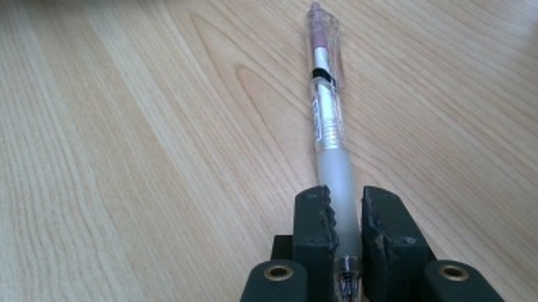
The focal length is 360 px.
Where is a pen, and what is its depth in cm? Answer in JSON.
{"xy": [335, 167], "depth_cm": 9.8}
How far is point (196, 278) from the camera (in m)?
0.11
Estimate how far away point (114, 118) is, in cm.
14.4
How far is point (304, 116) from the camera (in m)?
0.14
